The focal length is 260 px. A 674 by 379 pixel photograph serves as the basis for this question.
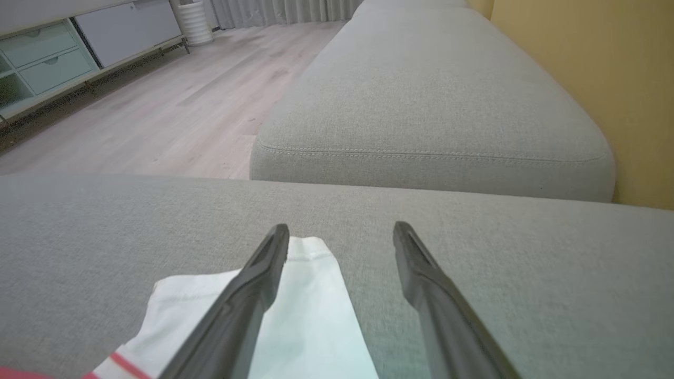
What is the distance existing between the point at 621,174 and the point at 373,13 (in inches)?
40.60

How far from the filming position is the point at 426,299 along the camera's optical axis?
75 mm

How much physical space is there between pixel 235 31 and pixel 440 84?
139.41 inches

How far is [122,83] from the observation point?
1.95 m

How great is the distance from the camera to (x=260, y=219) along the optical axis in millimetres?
227

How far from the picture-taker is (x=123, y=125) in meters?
1.36

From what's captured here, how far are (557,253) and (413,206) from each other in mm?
107

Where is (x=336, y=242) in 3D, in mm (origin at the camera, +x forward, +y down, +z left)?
(199, 25, 1)

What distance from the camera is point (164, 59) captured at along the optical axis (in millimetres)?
2363

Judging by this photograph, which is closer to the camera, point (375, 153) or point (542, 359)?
point (542, 359)

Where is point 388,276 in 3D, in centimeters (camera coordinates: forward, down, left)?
(17.2, 4.3, -3.4)

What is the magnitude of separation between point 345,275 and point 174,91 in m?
2.03

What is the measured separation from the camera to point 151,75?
6.659 feet

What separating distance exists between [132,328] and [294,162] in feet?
0.95

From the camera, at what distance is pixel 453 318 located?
67 millimetres

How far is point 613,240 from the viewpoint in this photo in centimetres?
18.7

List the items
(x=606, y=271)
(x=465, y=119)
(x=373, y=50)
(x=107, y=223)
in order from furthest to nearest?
(x=373, y=50) > (x=465, y=119) > (x=107, y=223) > (x=606, y=271)

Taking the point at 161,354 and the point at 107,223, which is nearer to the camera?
the point at 161,354

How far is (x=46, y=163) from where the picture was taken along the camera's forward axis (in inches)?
45.25

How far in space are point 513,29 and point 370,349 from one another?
3.458ft

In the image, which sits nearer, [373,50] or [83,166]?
[373,50]

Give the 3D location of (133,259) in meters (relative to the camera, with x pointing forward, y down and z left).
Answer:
(0.200, 0.038, 0.160)

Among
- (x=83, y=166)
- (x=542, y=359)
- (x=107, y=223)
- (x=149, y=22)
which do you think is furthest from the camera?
(x=149, y=22)
